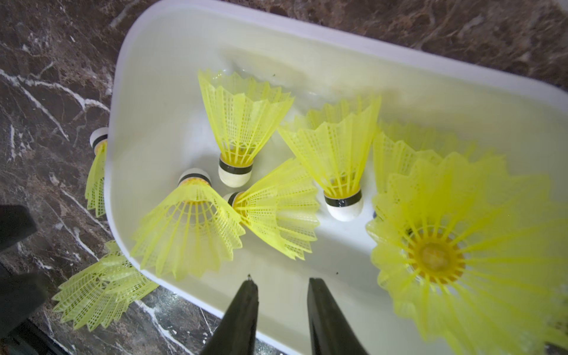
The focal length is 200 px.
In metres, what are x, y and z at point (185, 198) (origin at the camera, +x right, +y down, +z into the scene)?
(-0.072, 0.015, 0.147)

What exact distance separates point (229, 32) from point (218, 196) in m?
0.10

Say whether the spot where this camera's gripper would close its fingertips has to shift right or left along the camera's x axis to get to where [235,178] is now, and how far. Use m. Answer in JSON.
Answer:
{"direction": "left", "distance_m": 0.038}

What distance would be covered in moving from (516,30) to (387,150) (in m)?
0.12

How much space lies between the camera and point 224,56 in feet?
0.47

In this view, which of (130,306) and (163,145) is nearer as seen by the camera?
(163,145)

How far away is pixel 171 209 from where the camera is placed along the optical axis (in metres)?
0.16

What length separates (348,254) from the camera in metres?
0.17

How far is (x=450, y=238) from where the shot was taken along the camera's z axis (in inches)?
4.01

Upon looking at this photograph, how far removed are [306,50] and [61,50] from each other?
10.59 inches

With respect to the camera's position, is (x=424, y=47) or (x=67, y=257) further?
(x=67, y=257)

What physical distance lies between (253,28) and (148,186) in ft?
0.41

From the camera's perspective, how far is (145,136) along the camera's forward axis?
0.14 m

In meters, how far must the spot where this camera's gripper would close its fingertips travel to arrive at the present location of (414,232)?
0.07

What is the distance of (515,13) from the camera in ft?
0.41

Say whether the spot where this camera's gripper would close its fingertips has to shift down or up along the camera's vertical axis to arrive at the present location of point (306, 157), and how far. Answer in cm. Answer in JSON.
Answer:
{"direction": "up", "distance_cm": 6.1}

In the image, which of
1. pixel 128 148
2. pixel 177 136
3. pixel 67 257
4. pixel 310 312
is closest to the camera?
pixel 310 312

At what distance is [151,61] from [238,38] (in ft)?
0.18

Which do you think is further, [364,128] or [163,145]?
[163,145]

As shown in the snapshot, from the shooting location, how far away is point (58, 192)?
0.784 feet

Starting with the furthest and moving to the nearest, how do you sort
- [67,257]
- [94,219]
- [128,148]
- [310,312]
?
[67,257], [94,219], [128,148], [310,312]

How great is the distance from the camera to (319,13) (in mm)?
147

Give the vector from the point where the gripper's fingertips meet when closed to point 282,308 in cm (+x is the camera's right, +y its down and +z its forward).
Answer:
(-0.1, 3.8, 4.8)

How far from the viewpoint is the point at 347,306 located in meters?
0.15

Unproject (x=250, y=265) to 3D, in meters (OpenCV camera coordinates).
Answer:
(-0.028, 0.071, 0.170)

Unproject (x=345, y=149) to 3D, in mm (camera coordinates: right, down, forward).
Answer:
(36, -14, 114)

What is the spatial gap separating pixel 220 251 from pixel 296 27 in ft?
0.47
